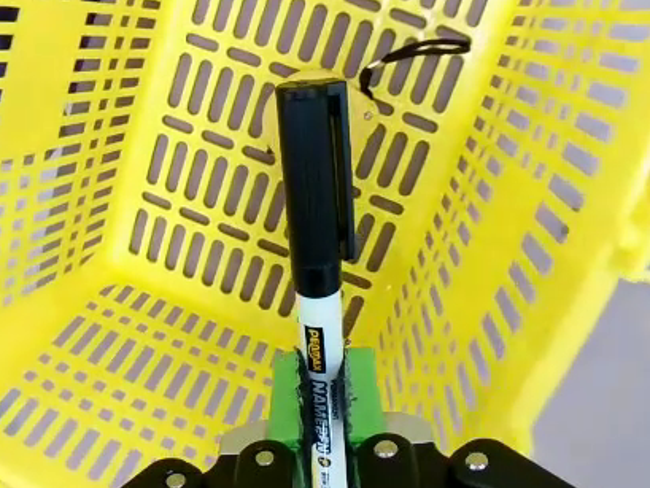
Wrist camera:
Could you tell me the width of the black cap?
14 millimetres
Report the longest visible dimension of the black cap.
47 millimetres
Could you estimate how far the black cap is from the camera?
115 millimetres
